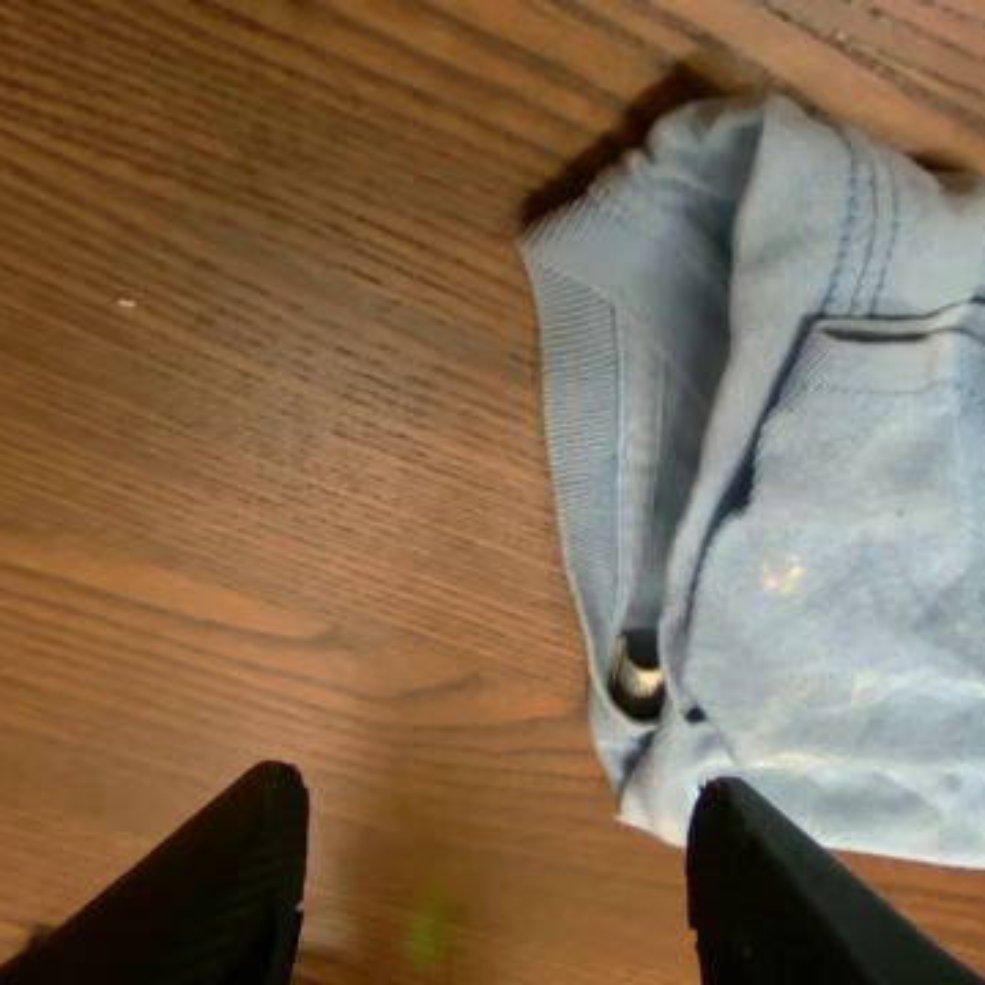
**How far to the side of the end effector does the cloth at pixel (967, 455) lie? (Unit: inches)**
right: 3 inches

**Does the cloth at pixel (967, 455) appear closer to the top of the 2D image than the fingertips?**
yes

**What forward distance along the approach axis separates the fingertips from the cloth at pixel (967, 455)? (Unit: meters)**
about 0.08 meters

